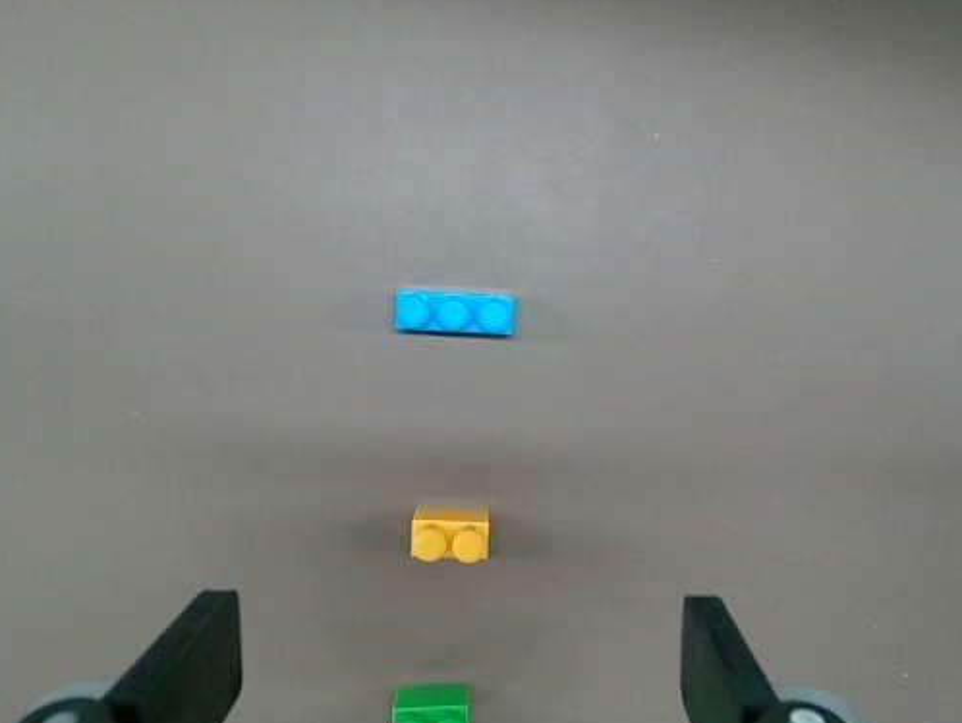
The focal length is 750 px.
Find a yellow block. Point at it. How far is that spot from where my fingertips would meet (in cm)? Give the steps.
Where the fingertips would meet: pixel (465, 610), depth ≈ 16.4 cm
Yellow block: pixel (443, 532), depth ≈ 60.9 cm
Forward = object depth − fingertip depth = 60.9 − 16.4 = 44.5 cm
Right of the fingertips ≈ -4.6 cm
Down from the fingertips ≈ 10.5 cm
Total distance = √(forward² + right² + down²) = √(44.5² + (-4.6)² + 10.5²) = 46.0 cm
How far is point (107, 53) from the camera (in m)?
0.613
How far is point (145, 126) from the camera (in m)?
0.618
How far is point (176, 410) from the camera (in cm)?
63.2
